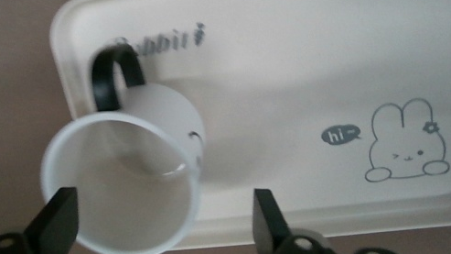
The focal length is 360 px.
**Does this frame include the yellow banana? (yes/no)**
No.

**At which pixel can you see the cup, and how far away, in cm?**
x=123, y=190, 26.4 centimetres

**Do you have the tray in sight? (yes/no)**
Yes.

